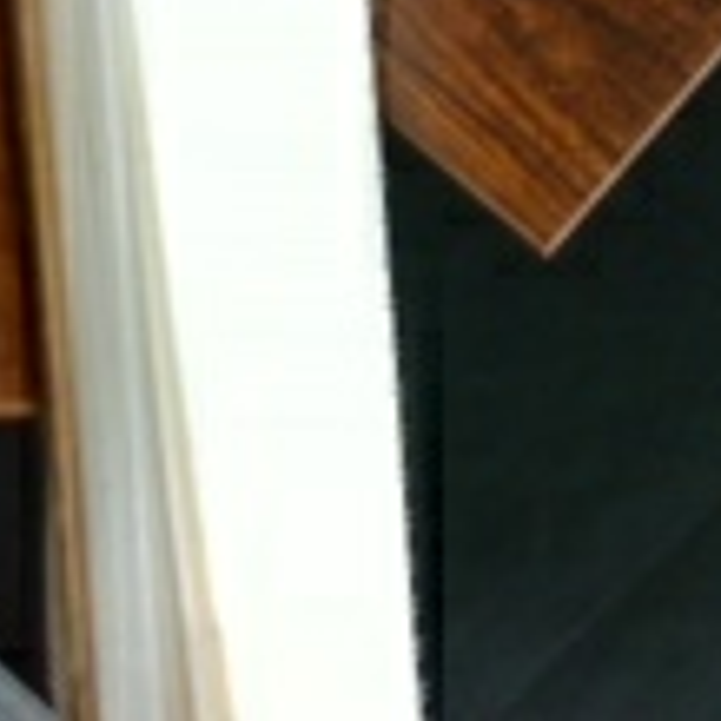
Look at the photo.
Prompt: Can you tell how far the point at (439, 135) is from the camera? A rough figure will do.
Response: 21 cm

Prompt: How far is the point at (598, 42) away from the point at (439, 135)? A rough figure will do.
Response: 4 cm

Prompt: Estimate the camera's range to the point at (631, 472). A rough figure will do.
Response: 48 cm

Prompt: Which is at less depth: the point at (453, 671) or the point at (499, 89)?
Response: the point at (499, 89)

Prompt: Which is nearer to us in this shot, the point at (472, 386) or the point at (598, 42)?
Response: the point at (598, 42)

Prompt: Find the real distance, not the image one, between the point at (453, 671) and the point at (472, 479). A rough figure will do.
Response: 10 cm

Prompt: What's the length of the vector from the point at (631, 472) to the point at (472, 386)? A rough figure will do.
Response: 9 cm

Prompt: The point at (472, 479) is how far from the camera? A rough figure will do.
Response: 50 cm

